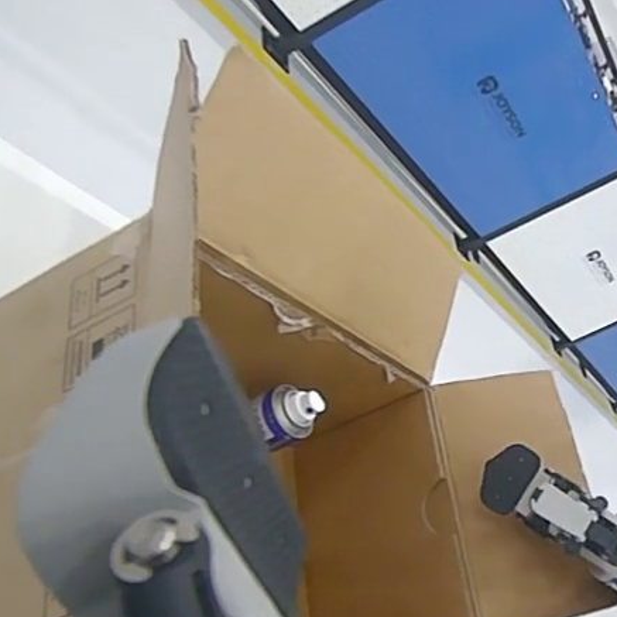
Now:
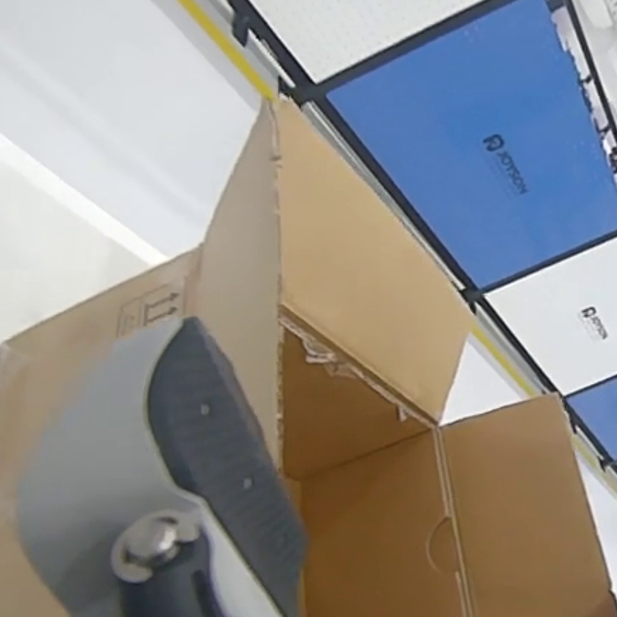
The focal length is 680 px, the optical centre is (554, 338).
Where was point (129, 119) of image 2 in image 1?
[107, 79]
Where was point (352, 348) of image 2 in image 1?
[331, 311]
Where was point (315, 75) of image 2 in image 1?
[299, 22]
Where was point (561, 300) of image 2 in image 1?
[565, 244]
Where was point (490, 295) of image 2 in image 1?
[493, 243]
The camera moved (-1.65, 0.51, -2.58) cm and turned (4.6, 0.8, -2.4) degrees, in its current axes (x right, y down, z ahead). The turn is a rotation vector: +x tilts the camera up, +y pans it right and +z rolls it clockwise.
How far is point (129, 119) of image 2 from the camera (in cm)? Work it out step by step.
Same point in image 1: (107, 79)
Lens distortion: too large to triangulate
Depth ~ 159.9 cm
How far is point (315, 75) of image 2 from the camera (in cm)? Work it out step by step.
Same point in image 1: (299, 22)
Lens distortion: too large to triangulate
Depth ~ 252.8 cm
